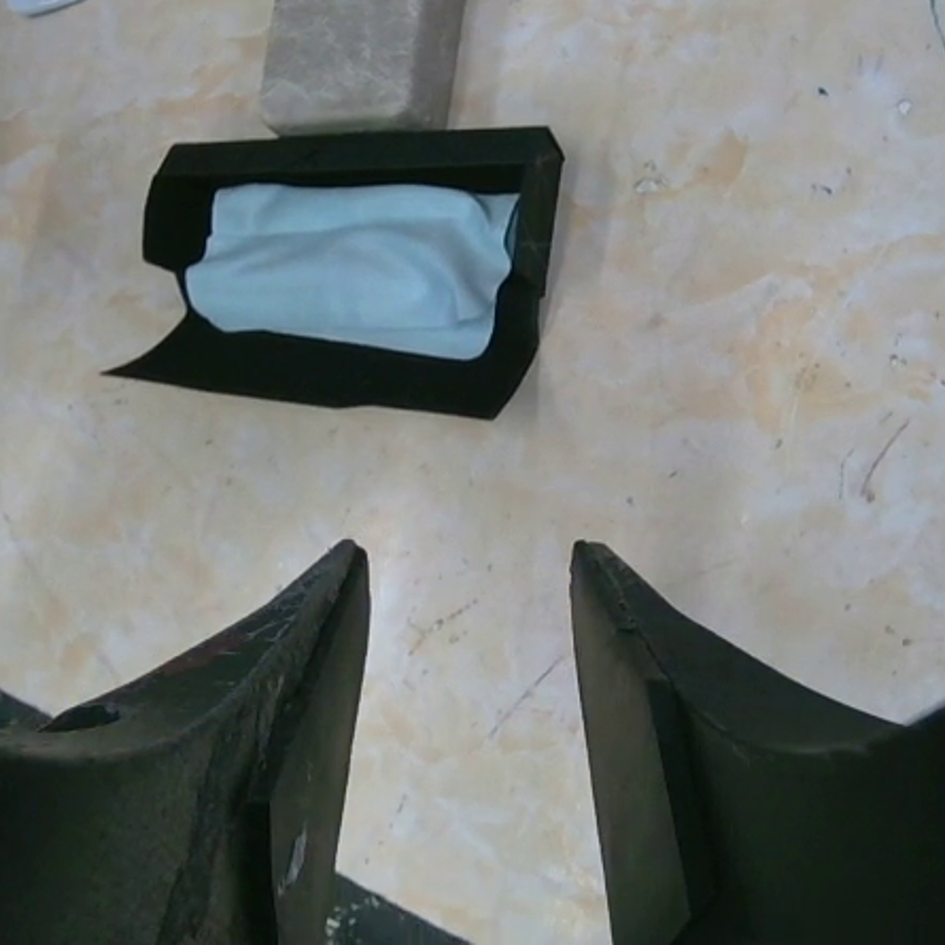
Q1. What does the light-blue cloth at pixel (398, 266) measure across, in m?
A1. Around 0.059 meters across.

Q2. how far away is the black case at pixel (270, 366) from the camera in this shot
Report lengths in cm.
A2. Its depth is about 31.5 centimeters.

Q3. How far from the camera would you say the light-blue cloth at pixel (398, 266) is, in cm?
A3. It's about 30.4 centimeters away.

